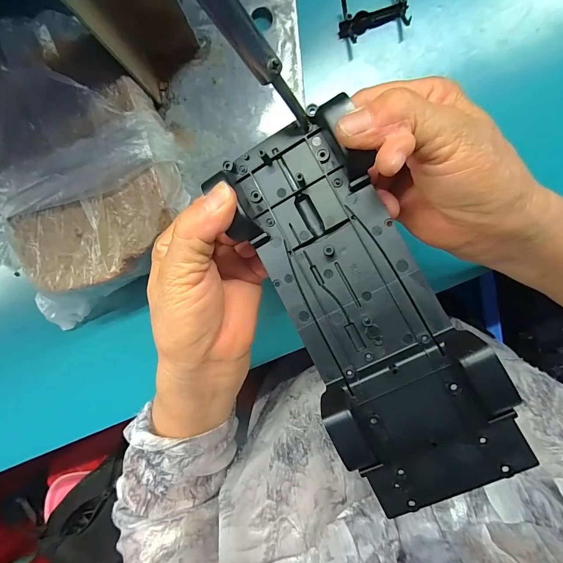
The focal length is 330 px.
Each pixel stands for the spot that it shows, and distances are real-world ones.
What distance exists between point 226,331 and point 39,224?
15.7 centimetres

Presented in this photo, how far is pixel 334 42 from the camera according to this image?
10.46 inches

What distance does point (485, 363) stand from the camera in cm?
14.4

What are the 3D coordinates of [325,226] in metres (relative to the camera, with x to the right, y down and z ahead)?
(0.023, -0.029, 0.172)

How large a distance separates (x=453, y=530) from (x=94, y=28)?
0.341 meters

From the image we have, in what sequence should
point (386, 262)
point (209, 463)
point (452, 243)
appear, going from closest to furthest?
1. point (386, 262)
2. point (452, 243)
3. point (209, 463)

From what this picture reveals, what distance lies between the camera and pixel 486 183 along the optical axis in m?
0.152

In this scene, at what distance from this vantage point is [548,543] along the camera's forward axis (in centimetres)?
15.1

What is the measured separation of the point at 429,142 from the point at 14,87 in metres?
0.245

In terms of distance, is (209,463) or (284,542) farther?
(209,463)

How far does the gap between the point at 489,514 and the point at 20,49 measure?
0.388 meters

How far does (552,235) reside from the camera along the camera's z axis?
179 millimetres

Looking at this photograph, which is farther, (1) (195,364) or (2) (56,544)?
(2) (56,544)

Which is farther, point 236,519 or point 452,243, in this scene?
point 236,519

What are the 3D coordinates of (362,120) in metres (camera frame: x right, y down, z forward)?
(0.034, -0.068, 0.141)

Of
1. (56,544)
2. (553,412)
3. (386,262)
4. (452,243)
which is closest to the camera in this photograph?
(386,262)

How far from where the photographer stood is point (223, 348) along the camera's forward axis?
191mm

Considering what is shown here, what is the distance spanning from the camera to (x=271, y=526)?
0.695 feet

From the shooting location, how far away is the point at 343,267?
0.171 metres

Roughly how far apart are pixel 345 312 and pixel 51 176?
20.2 centimetres

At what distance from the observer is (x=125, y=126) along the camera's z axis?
0.697ft

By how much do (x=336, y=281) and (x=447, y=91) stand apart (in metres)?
0.106

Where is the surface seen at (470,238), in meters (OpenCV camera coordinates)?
(0.101, -0.023, 0.180)
